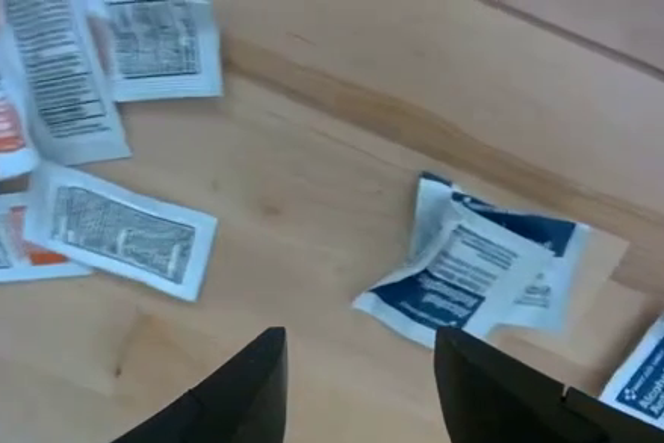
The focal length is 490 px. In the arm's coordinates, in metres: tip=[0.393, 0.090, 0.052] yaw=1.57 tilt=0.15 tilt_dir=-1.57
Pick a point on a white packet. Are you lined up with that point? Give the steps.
White packet: pixel (132, 235)
Spot straight below the gripper: (384, 266)
Gap right in the image: about -0.086 m
Gap up in the image: about 0.009 m
Image right, in the arm's axes = (cos(yaw), sin(yaw)) = (cos(1.57), sin(1.57)) = (0.001, 1.000)
Image up, in the arm's axes = (-sin(yaw), cos(yaw)) = (-1.000, 0.001)
Move = gap right * image right + gap up * image up = -0.086 * (0.001, 1.000) + 0.009 * (-1.000, 0.001) = (-0.009, -0.086) m
Target = tip + move = (0.393, 0.090) + (-0.009, -0.086) = (0.384, 0.004) m
Distance to move = sqrt((-0.009)^2 + (-0.086)^2) = 0.086 m
Lined up (within 0.02 m)? 0.086 >= 0.02, so no
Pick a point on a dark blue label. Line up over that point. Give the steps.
Dark blue label: pixel (434, 303)
Spot straight below the gripper: (384, 266)
Gap right in the image: about 0.017 m
Gap up in the image: about -0.012 m
Image right, in the arm's axes = (cos(yaw), sin(yaw)) = (cos(1.57), sin(1.57)) = (0.001, 1.000)
Image up, in the arm's axes = (-sin(yaw), cos(yaw)) = (-1.000, 0.001)
Move = gap right * image right + gap up * image up = 0.017 * (0.001, 1.000) + (-0.012) * (-1.000, 0.001) = (0.012, 0.017) m
Target = tip + move = (0.393, 0.090) + (0.012, 0.017) = (0.405, 0.107) m
Distance to move = sqrt(0.012^2 + 0.017^2) = 0.021 m
Already lined up (within 0.02 m)? 0.021 >= 0.02, so no
